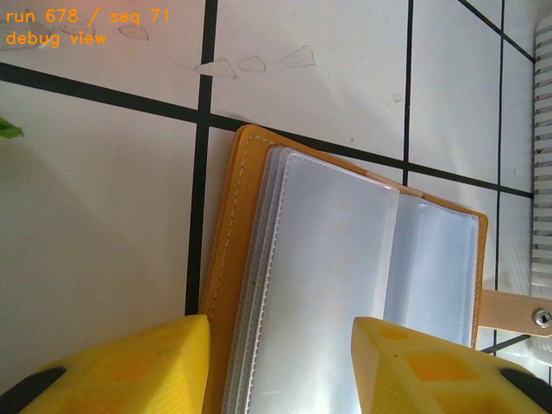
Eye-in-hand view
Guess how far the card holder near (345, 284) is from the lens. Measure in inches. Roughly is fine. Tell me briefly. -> The camera sees the card holder near (345, 284) at a depth of 5 in.
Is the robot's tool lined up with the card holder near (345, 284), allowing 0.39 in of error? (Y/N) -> N
